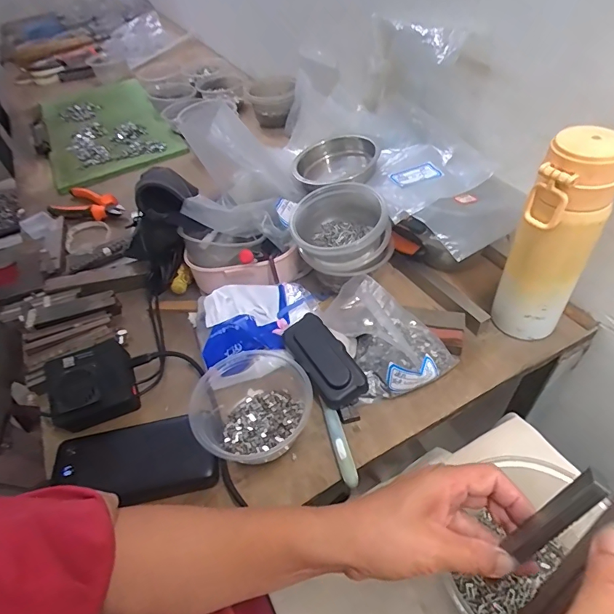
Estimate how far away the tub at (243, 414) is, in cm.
43.2
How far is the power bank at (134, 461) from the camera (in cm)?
41.3
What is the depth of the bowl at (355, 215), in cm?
53.2
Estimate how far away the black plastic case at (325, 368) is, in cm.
45.9
